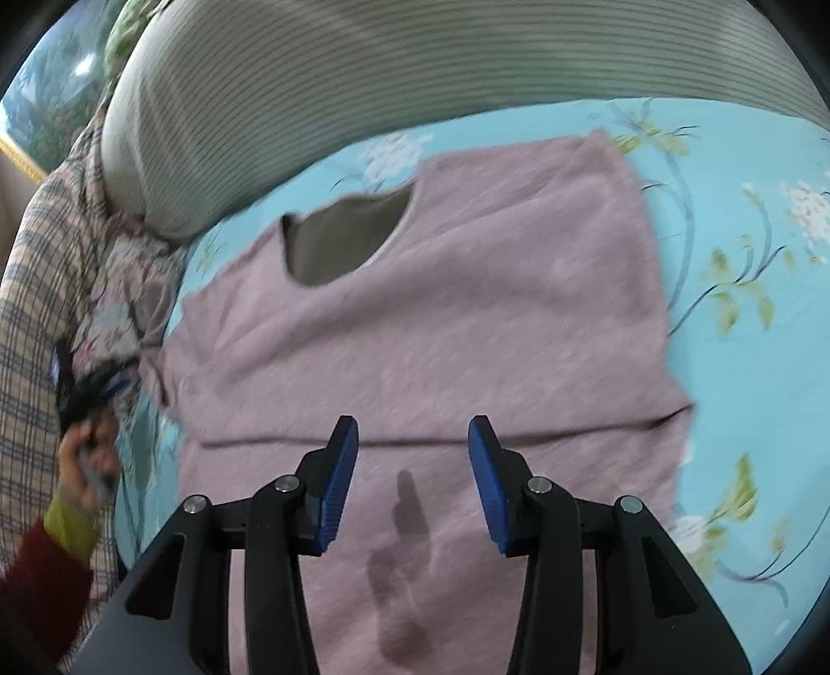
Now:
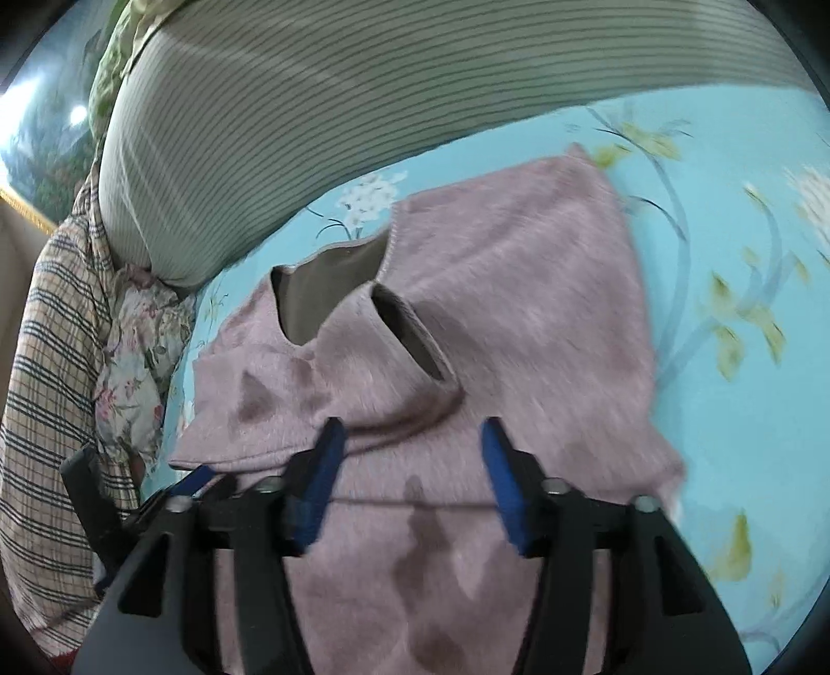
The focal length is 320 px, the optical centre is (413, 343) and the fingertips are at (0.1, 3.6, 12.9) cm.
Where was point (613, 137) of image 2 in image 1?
[629, 130]
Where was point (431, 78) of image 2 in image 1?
[465, 54]
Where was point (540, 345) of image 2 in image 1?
[565, 291]
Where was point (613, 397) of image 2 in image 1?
[634, 338]
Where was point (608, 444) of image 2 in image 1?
[628, 379]
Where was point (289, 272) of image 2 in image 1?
[299, 220]
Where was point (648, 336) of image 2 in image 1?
[662, 291]
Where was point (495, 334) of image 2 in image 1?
[520, 279]
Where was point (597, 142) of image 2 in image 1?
[617, 131]
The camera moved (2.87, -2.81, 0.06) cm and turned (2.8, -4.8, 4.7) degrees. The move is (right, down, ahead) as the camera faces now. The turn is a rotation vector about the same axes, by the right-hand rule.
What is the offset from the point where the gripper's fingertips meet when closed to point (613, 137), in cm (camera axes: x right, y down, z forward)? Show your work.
Same point in image 1: (629, 130)
Lens distortion: too large to triangulate
Depth ≈ 15.9 cm
Right of the camera ≈ 14.3 cm
Down from the camera ≈ -14.7 cm
From the fingertips = (right, down, depth) − fingertips = (14.3, -14.7, 15.9) − (0.1, 3.6, 12.9) = (14.2, -18.3, 3.0) cm
Would closing now pinch that exact spot? no
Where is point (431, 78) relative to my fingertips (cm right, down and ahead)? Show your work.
Same point in image 1: (465, 54)
Lens distortion: too large to triangulate
Depth ≈ 19.6 cm
Right of the camera ≈ 1.5 cm
Down from the camera ≈ -21.9 cm
From the fingertips = (right, down, depth) − fingertips = (1.5, -21.9, 19.6) − (0.1, 3.6, 12.9) = (1.4, -25.5, 6.7) cm
Would closing now pinch that exact spot? no
